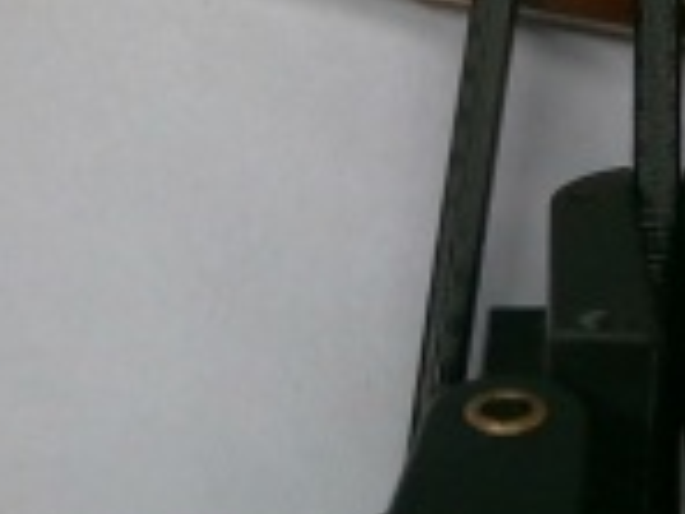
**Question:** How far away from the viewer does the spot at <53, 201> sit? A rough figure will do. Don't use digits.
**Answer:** one hundred twenty-nine millimetres

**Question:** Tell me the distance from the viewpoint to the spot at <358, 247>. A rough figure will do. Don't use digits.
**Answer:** one hundred eighteen millimetres

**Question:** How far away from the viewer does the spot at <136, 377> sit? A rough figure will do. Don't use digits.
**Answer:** one hundred twenty millimetres

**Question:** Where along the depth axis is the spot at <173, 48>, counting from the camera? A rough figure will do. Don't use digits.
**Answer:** one hundred thirty-one millimetres

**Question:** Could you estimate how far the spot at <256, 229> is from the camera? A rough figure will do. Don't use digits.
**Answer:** one hundred twenty-two millimetres

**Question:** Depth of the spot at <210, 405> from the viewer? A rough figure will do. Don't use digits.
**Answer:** one hundred seventeen millimetres

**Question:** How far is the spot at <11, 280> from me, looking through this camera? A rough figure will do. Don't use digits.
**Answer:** one hundred twenty-seven millimetres

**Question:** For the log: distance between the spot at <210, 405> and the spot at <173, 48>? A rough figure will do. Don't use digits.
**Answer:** forty-five millimetres

